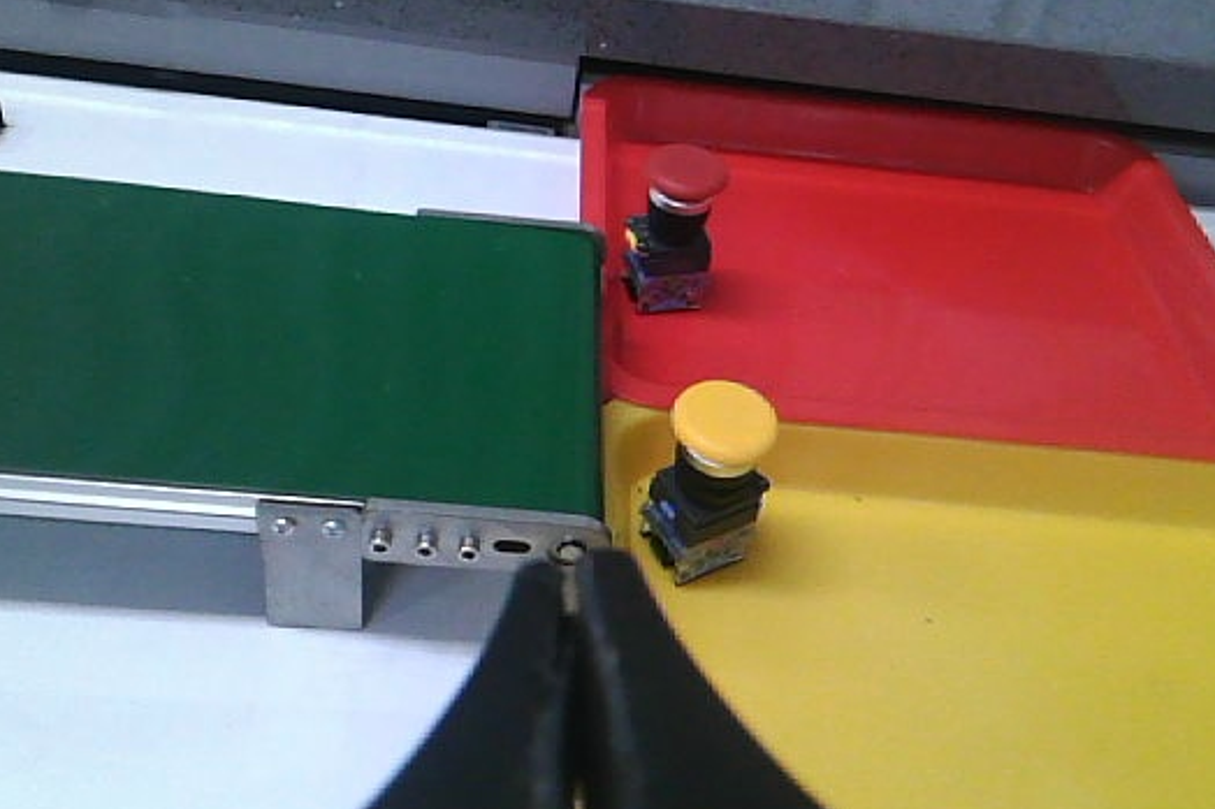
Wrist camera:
Turning the picture 90 degrees clockwise into portrait, which half would hold the metal bracket at pixel x=321, y=545, the top or bottom?
Answer:
top
Where should a robot be, right or left of the red tray at pixel x=933, y=270, to push it away from the side edge of the picture it's nearest?
Answer:
right
If this photo were flipped left to right, would the yellow button at pixel x=722, y=418 appear to the left or right of the metal bracket at pixel x=321, y=545?
Answer:
left
